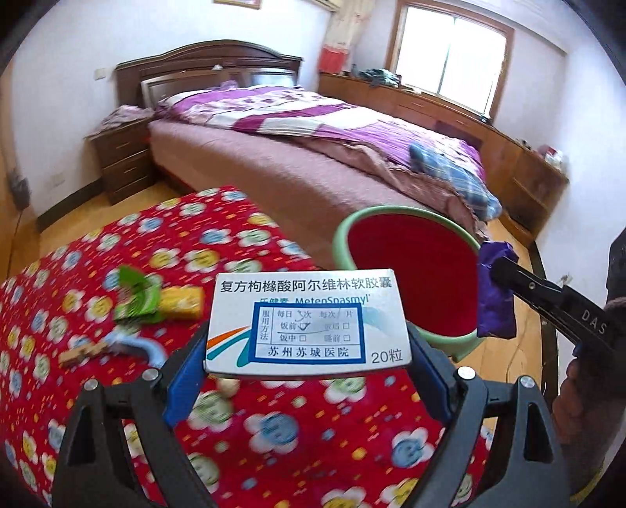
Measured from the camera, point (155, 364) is 6.0 inches away.
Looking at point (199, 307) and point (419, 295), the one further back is point (419, 295).
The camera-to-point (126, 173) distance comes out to 47.2 inches.
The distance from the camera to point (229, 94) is 55.1 inches.
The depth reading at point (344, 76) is 98.2 inches.
